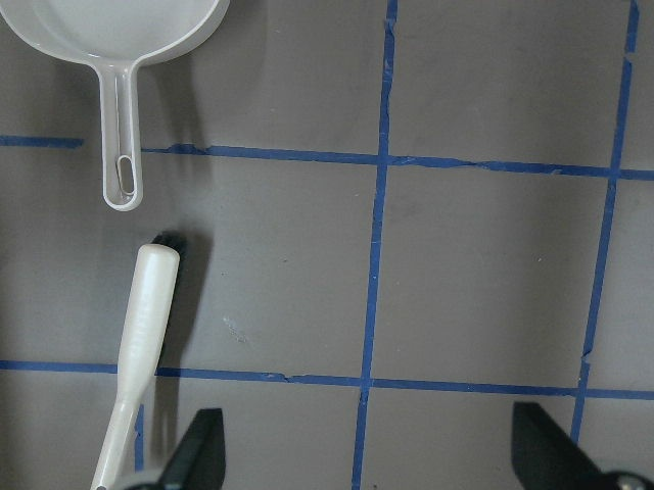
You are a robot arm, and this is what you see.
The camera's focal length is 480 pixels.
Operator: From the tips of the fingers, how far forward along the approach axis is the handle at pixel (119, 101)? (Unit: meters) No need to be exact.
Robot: 0.26 m
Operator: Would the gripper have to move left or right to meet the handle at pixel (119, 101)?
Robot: left
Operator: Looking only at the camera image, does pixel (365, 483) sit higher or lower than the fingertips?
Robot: lower
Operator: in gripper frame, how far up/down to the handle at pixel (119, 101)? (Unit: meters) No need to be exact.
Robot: up by 0.15 m
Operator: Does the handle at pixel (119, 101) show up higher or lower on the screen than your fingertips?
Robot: higher
